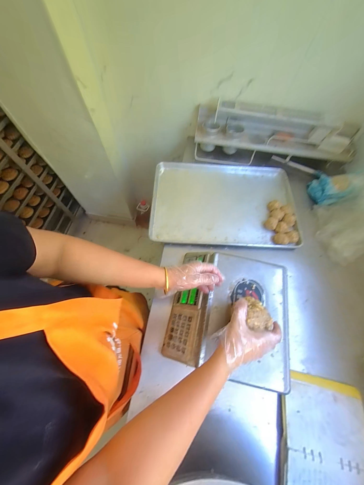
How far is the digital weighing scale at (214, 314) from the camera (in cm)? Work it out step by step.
Edges: (230, 253), (231, 380)
Actual span ≈ 38.5 cm
Apparent span = √((231 - 230)² + (380 - 253)²) = 127 px
Focal length ≈ 180 px
Distance = focal length × actual span / apparent span = 180 × 38.5 / 127 = 54.6 cm
